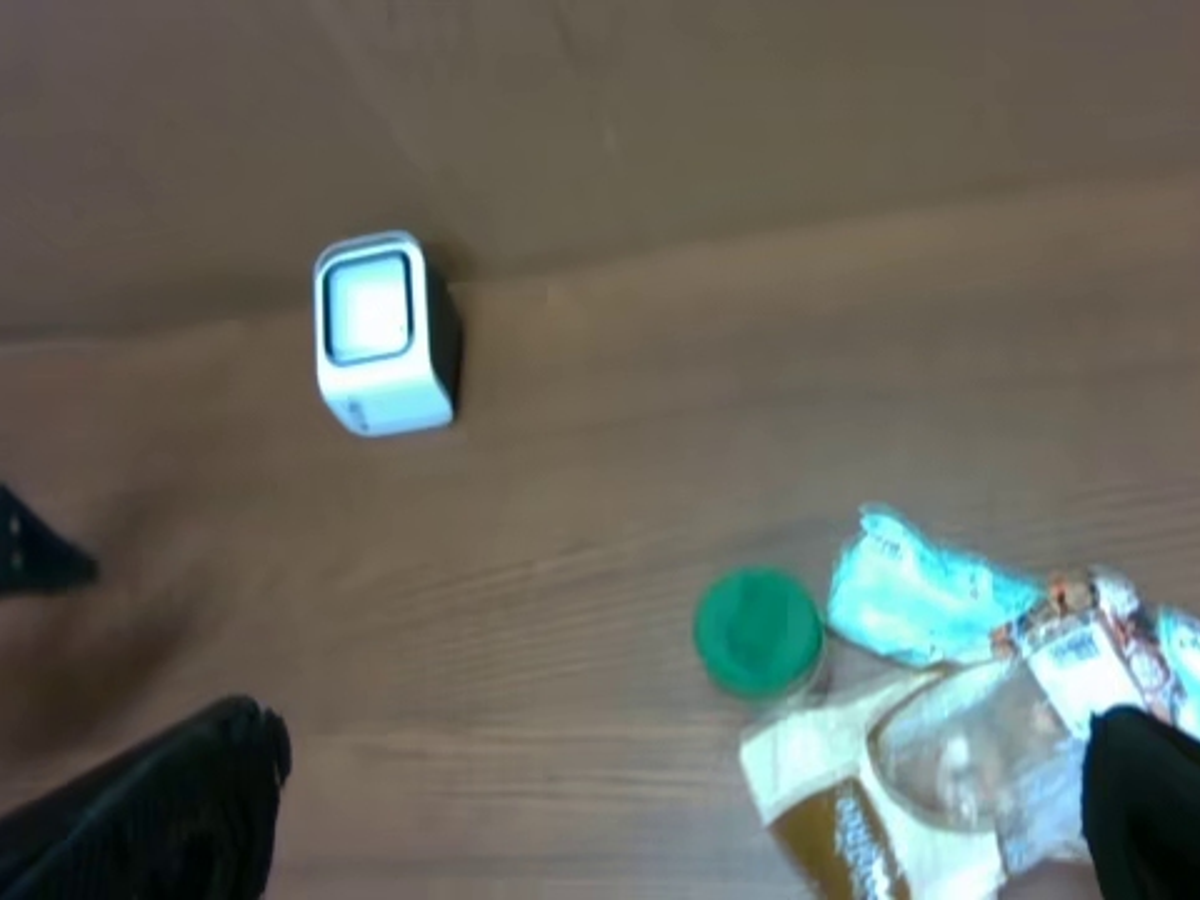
* **the green-lidded jar physical width:** 0.065 m.
* **shallower of the white barcode scanner and the green-lidded jar:** The green-lidded jar.
